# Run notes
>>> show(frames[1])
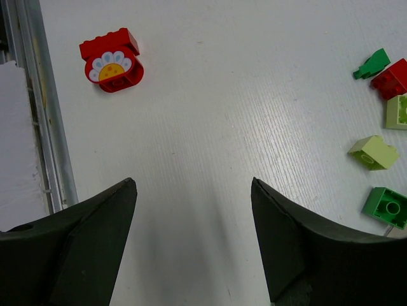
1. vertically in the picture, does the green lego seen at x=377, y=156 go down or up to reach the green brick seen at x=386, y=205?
down
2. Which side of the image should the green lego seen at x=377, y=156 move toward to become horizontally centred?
left
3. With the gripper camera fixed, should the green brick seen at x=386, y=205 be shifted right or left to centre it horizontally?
left
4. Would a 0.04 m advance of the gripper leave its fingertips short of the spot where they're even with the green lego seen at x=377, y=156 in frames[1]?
yes
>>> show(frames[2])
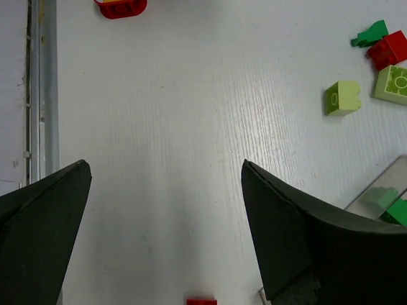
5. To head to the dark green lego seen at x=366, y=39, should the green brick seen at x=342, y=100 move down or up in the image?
up
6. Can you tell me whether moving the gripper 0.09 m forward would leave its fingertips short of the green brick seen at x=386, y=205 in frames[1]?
no
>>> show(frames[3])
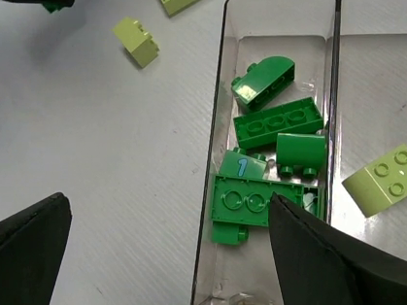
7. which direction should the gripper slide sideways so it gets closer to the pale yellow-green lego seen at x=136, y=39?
left
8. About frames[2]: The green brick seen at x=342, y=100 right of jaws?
yes
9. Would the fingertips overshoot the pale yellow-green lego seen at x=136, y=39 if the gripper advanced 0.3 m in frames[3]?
yes
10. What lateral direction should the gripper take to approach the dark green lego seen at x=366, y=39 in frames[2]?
right
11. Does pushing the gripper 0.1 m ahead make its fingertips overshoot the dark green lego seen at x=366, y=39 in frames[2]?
no
